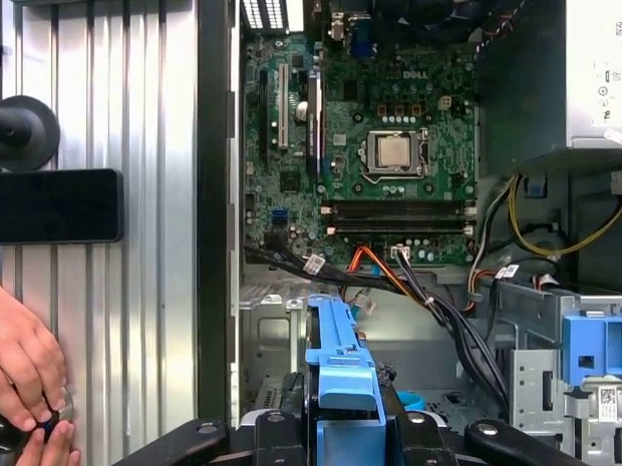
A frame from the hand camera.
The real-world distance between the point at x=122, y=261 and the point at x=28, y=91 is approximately twenty-two centimetres.
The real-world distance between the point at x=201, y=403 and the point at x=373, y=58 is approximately thirty-seven centimetres.
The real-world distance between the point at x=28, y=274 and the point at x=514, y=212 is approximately fifty-two centimetres.
